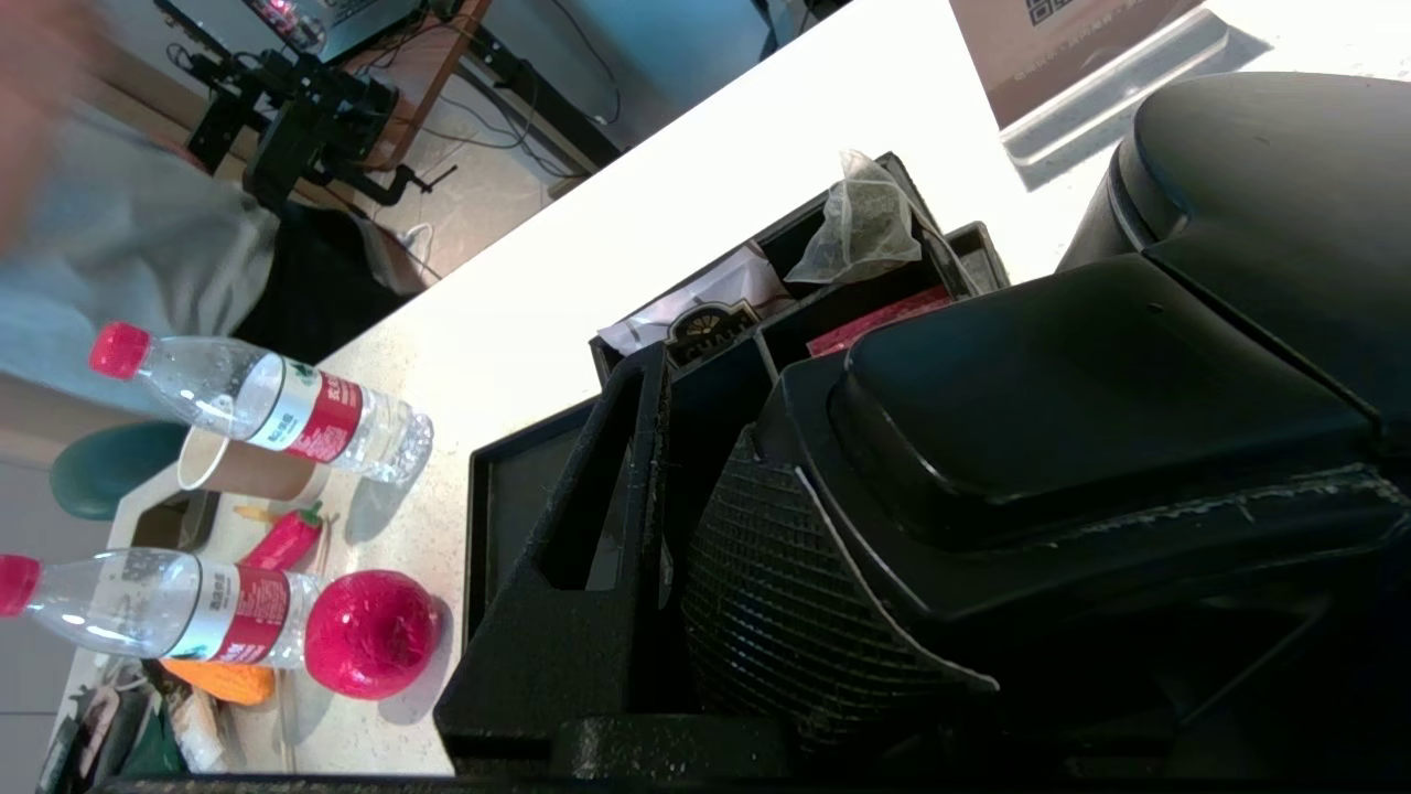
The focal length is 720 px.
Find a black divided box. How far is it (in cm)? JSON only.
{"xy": [722, 384], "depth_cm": 34.2}
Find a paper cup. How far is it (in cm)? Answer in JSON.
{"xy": [223, 464], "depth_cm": 56.3}
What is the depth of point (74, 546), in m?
1.67
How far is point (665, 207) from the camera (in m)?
0.53
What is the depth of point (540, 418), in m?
0.51
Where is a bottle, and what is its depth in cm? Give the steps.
Position in the image: (243, 393)
Endpoints: (247, 442), (276, 354)
Span in the image = sqrt((276 - 247)**2 + (442 - 354)**2) = 93 px
Real span ~ 6.2 cm
Depth = focal length * real span / span in the image = 720 * 6.2 / 93 = 48.0 cm
